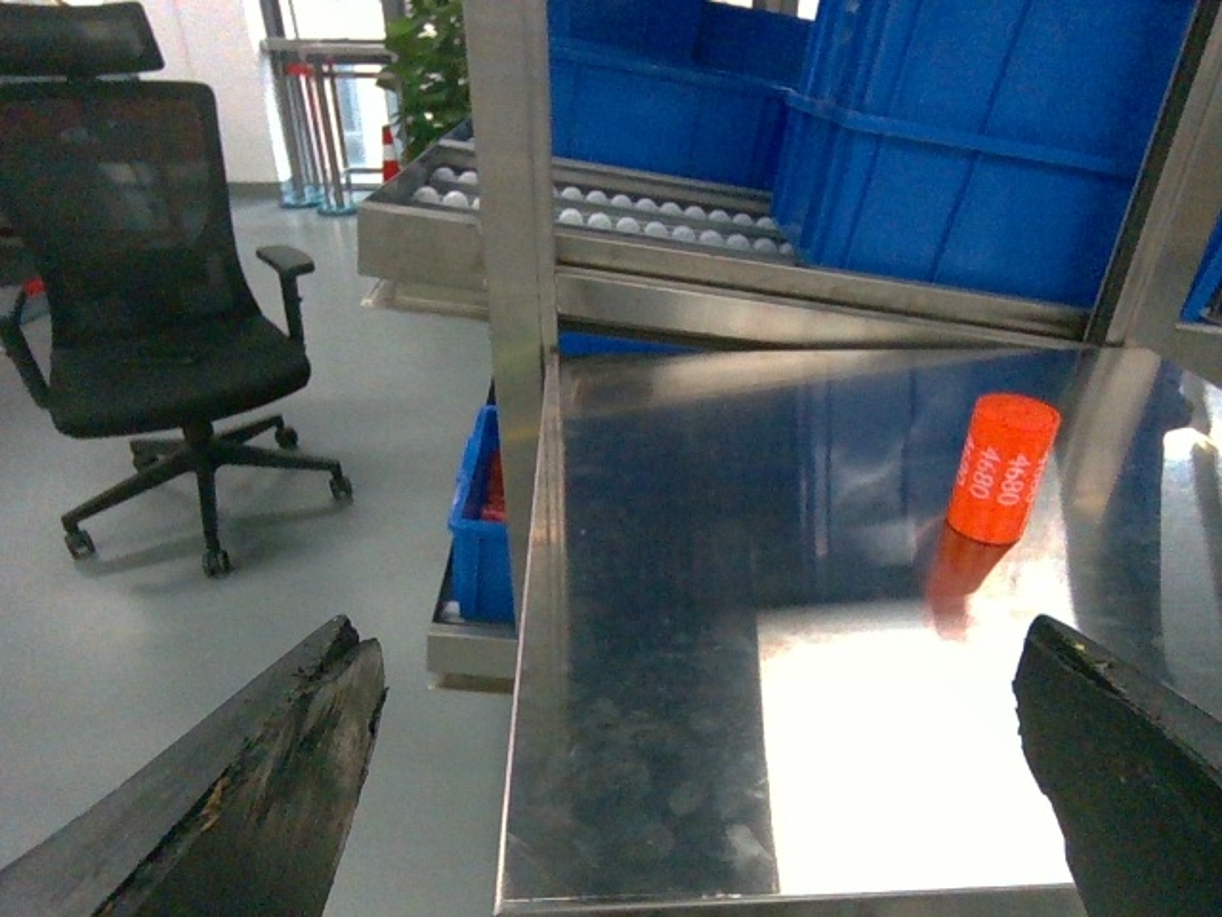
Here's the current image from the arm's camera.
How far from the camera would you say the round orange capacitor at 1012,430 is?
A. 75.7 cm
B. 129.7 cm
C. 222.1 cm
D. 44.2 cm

D.

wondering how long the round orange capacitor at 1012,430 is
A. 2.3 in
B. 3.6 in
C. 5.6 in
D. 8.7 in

B.

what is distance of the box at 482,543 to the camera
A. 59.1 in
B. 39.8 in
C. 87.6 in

B.

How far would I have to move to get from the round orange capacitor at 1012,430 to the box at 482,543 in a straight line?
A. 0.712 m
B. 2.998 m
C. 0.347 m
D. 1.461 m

A.

